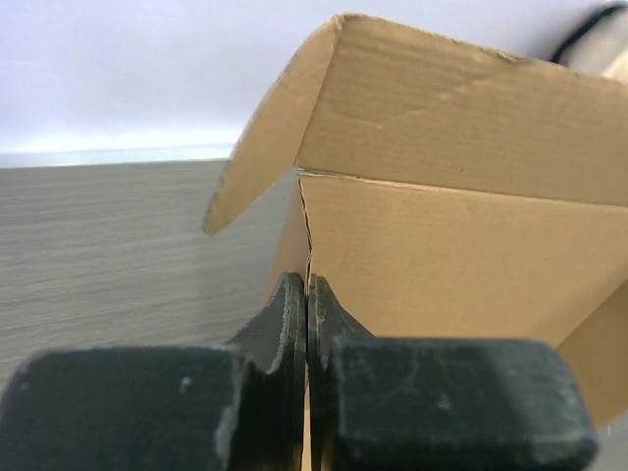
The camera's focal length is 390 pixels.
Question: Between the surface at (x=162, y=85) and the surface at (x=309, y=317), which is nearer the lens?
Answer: surface at (x=309, y=317)

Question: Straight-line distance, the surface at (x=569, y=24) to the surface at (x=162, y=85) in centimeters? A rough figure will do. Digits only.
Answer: 52

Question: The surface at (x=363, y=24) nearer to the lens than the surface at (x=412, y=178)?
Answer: yes

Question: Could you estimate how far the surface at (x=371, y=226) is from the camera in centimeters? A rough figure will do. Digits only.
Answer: 17

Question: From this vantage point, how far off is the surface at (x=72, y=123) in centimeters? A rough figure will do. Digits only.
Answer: 44

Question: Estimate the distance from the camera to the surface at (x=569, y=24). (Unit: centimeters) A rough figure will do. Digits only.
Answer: 50

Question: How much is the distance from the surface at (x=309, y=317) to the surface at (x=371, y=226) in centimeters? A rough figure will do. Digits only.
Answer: 8

